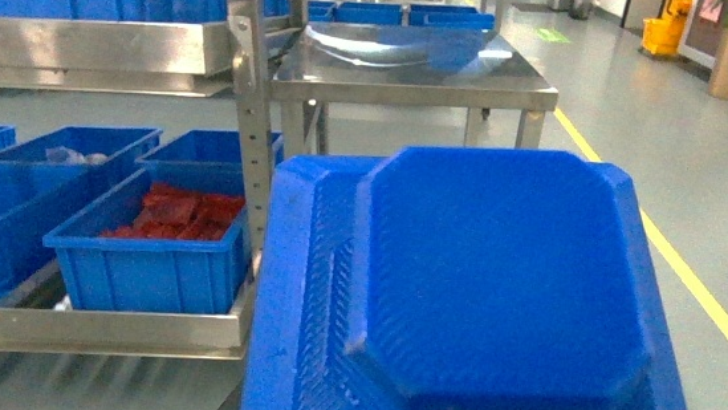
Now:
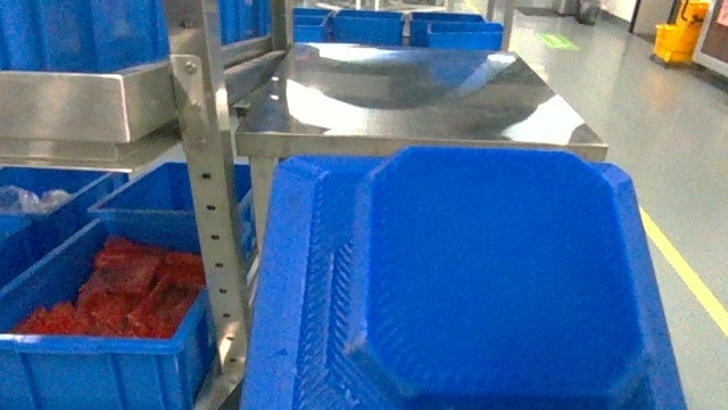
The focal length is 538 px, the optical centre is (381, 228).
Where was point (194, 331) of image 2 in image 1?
[234, 240]
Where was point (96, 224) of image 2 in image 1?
[142, 173]
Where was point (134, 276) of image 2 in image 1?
[177, 211]
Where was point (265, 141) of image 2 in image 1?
[294, 87]
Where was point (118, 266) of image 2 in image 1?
[163, 204]
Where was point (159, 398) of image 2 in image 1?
[208, 290]
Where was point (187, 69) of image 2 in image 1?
[240, 27]
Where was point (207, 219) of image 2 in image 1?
[249, 147]
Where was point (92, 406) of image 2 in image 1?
[155, 298]
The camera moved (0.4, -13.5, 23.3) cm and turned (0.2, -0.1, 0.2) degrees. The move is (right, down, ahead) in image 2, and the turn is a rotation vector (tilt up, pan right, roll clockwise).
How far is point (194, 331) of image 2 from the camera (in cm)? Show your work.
Same point in image 1: (234, 240)
Lens distortion: small
With the camera's turn undone = (234, 240) rotated by (-0.2, 0.1, -0.2) degrees = (235, 242)
Parallax in y = 242 - 331 = -89 px
Pixels from centre = 242 - 228 = 14 px
Depth = (focal length * move down - pixels from centre * move ahead) / parallax = (538 * (-13.5) - 14 * 23.3) / (-89) = (-7263 - 326.2) / (-89) = -7589.2 / (-89) = 85.3 cm
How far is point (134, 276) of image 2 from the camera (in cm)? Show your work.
Same point in image 1: (177, 211)
Lens distortion: small
With the camera's turn undone = (177, 211) rotated by (-0.2, 0.1, -0.2) degrees = (178, 214)
Parallax in y = 214 - 276 = -62 px
Pixels from centre = 214 - 228 = -14 px
Depth = (focal length * move down - pixels from centre * move ahead) / parallax = (538 * (-13.5) - (-14) * 23.3) / (-62) = (-7263 - (-326.2)) / (-62) = -6936.8 / (-62) = 111.9 cm
